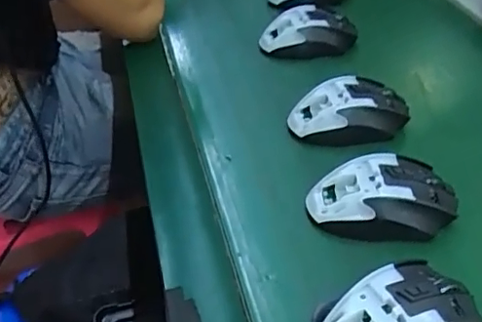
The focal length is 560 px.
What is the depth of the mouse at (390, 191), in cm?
44.5
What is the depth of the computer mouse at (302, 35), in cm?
66.8
